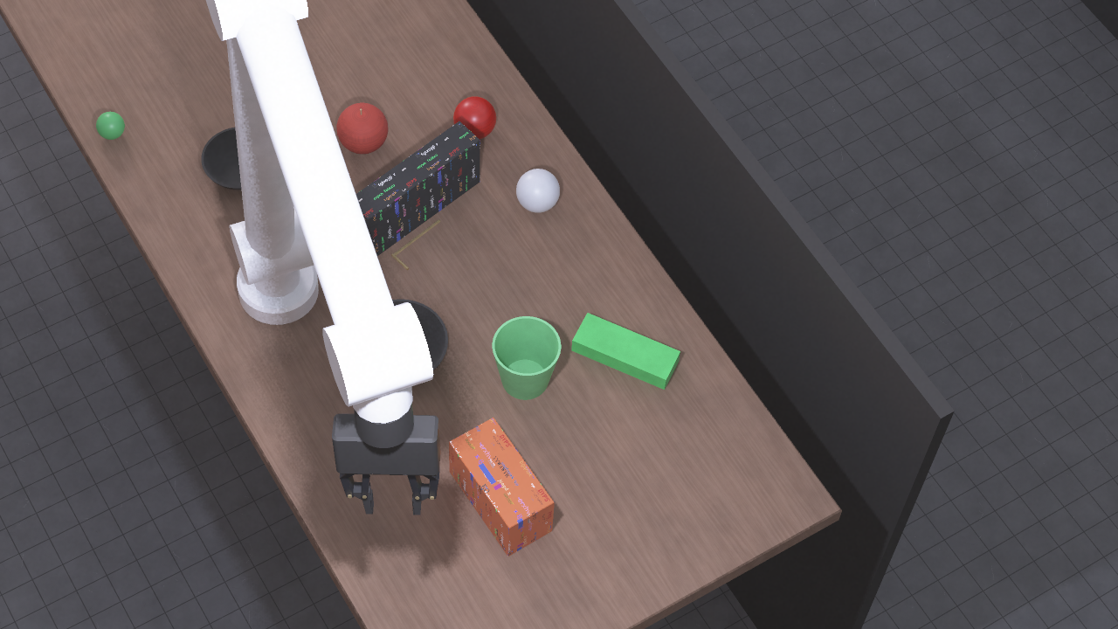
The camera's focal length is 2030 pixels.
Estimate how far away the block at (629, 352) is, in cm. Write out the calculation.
Actual size: about 12.9 cm
Opposite edges: (577, 330), (673, 371)
Apparent size = sqrt((673 - 577)^2 + (371 - 330)^2) = 104 px
Distance = focal length * actual size / apparent size = 2030 * 12.9 / 104 = 251.8 cm
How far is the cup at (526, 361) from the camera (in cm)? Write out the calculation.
Actual size: about 10.1 cm
Opposite edges: (526, 316), (526, 399)
Apparent size = 399 - 316 = 83 px
Distance = focal length * actual size / apparent size = 2030 * 10.1 / 83 = 247.0 cm
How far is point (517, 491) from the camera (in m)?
2.338
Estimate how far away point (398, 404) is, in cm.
191.2
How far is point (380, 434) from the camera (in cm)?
194.1
